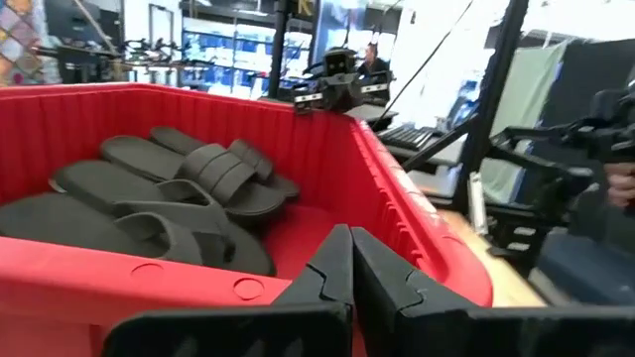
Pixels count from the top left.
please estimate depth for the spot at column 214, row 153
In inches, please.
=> Approx. 18.4 inches
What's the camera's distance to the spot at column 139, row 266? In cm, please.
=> Approx. 11.8 centimetres
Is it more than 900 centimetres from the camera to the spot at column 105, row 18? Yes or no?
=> No
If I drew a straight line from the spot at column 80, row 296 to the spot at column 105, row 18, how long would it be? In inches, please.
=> Approx. 212.3 inches
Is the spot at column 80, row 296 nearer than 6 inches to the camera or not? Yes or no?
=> Yes
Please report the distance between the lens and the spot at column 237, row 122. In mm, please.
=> Approx. 618 millimetres
